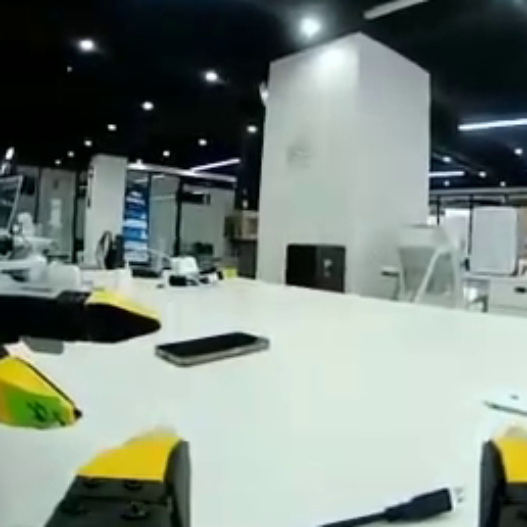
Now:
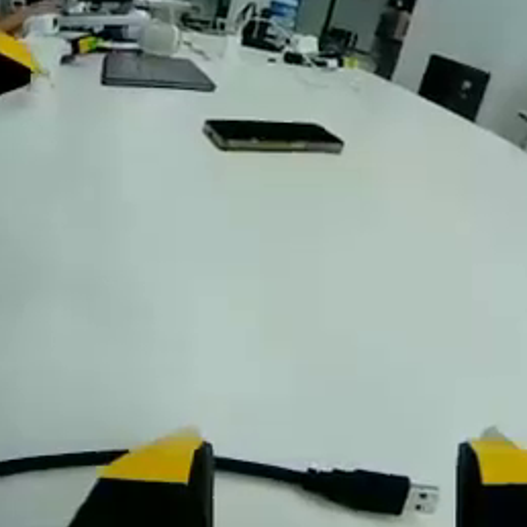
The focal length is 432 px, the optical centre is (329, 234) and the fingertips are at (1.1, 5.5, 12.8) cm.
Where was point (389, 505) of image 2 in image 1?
[443, 507]
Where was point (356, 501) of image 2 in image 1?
[422, 513]
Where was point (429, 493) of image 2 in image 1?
[460, 493]
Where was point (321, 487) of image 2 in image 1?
[398, 515]
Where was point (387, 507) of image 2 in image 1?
[442, 508]
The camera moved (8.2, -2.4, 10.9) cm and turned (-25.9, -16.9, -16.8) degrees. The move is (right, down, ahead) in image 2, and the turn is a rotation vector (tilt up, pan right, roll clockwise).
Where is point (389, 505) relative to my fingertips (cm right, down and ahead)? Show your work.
Same point in image 1: (443, 507)
Lens distortion: too large to triangulate
Estimated depth ≈ 14.6 cm
Right of the camera ≈ 2.4 cm
Down from the camera ≈ 10.8 cm
Offset = (right, down, depth) - fingertips = (2.4, 10.8, 14.6) - (1.1, 5.5, 12.8) = (1.3, 5.3, 1.8) cm
Between the fingers? no
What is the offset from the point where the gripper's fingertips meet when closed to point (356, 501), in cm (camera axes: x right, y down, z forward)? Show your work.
Same point in image 1: (422, 513)
Lens distortion: too large to triangulate
Estimated depth ≈ 14.8 cm
Right of the camera ≈ 1.1 cm
Down from the camera ≈ 10.6 cm
Offset = (right, down, depth) - fingertips = (1.1, 10.6, 14.8) - (1.1, 5.5, 12.8) = (0.0, 5.1, 2.0) cm
Between the fingers? no
